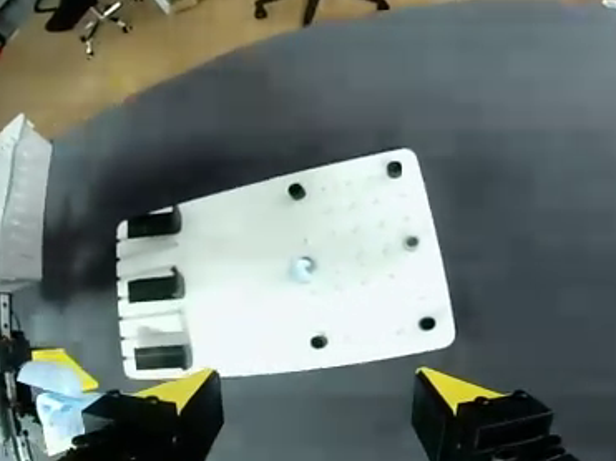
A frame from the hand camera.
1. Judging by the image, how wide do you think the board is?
0.158 meters
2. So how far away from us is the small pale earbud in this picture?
0.265 meters
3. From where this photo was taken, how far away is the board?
0.258 meters
